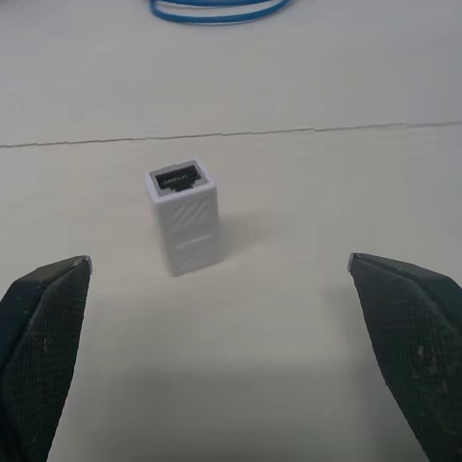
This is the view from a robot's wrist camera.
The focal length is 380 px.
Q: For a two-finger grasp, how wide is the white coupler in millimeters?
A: Looks like 20 mm.
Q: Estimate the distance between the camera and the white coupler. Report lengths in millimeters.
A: The depth is 125 mm.
